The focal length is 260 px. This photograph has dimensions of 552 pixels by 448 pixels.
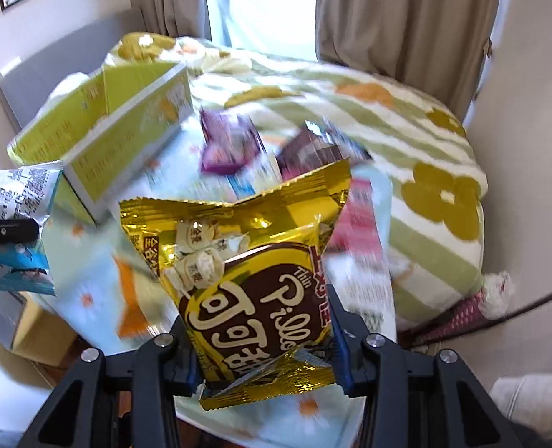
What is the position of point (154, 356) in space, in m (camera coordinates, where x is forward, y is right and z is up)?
(0.066, -0.038, -0.042)

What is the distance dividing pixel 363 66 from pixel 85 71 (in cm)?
159.2

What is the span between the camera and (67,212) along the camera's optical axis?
348 mm

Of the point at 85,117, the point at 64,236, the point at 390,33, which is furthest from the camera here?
the point at 390,33

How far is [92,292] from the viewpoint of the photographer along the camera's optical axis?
27.9 centimetres

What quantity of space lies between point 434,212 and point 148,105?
0.714m

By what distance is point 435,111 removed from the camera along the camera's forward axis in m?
0.952

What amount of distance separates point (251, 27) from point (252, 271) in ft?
6.207

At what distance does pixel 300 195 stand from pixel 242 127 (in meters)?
0.301

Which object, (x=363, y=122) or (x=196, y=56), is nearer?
(x=363, y=122)

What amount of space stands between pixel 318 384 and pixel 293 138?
1.060 ft

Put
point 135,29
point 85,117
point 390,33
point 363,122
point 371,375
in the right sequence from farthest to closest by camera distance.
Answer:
point 135,29 → point 390,33 → point 363,122 → point 85,117 → point 371,375

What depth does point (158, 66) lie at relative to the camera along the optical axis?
431 millimetres

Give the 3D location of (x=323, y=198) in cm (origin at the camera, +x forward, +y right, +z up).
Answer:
(9.5, 1.8, 0.9)

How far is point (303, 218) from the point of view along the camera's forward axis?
9.0 centimetres

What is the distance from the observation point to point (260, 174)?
0.320m

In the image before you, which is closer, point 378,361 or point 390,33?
point 378,361

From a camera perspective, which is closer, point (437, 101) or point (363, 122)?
point (363, 122)

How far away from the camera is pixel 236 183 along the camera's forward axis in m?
0.284

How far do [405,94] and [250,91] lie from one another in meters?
0.717

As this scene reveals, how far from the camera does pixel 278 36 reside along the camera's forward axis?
137.8 cm

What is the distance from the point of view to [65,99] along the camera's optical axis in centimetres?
36.8

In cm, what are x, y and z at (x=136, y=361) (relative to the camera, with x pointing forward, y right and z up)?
(6.2, -4.3, -4.2)
